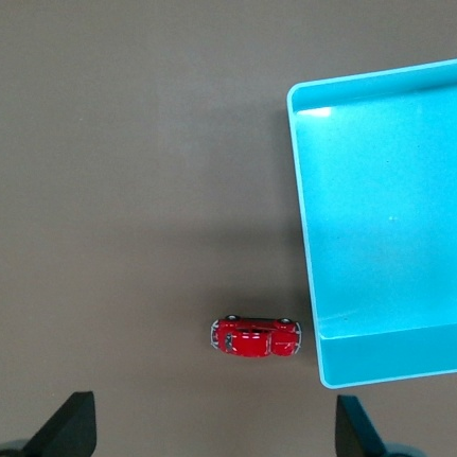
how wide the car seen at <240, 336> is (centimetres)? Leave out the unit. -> 4.8
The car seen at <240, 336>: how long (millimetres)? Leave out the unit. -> 116
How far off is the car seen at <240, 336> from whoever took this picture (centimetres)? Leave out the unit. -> 51.0
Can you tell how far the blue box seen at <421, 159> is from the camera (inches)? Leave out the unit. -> 19.4
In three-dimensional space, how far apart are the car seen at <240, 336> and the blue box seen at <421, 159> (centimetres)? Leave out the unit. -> 30.9
